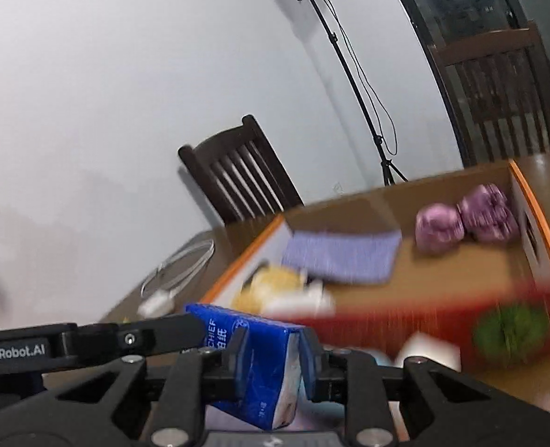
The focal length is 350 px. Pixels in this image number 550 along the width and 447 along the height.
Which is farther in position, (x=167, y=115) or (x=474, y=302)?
(x=167, y=115)

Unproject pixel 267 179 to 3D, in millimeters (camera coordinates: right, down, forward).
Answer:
(-25, -151, 1199)

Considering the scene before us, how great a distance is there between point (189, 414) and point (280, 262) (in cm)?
41.3

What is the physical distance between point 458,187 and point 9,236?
780mm

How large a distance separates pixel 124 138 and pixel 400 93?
1.44m

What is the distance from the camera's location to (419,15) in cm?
149.3

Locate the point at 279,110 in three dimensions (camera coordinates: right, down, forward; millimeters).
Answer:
(21, -486, 1448)

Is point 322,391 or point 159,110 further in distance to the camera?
point 159,110

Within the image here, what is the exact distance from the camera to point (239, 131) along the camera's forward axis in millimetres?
1144

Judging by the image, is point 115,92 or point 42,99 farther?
point 115,92

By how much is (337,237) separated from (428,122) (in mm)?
1572

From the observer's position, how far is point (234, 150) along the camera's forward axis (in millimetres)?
1093

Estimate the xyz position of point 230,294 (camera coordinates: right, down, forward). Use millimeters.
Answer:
(-50, 79, 381)

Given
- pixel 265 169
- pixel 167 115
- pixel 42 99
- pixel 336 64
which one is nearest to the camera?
pixel 42 99

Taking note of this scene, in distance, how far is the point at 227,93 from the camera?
1.19 m

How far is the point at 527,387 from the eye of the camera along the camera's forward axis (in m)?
0.17

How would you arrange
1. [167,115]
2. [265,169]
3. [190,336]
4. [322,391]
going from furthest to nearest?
[265,169], [167,115], [190,336], [322,391]

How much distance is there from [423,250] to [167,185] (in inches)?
28.57

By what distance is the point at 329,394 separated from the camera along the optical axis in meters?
0.09

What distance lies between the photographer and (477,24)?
139.9 cm

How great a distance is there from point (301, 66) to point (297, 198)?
0.86 metres

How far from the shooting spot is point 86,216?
71.5cm

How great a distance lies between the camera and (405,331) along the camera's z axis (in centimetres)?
21.7
